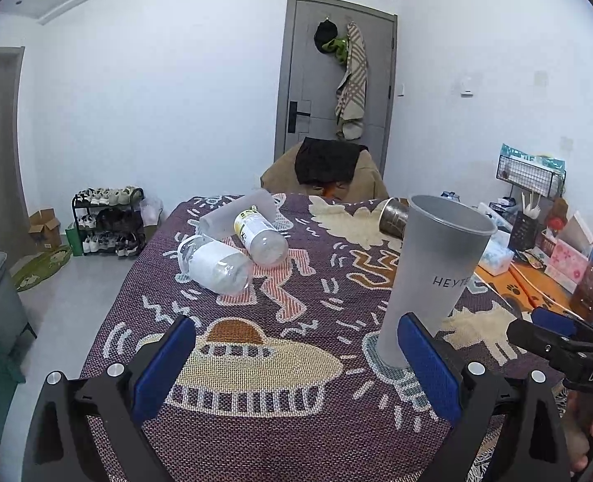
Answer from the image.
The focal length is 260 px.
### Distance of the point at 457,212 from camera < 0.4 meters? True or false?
True.

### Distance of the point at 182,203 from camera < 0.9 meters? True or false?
True.

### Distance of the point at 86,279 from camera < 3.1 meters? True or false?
True.

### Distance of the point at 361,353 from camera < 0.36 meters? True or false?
True.

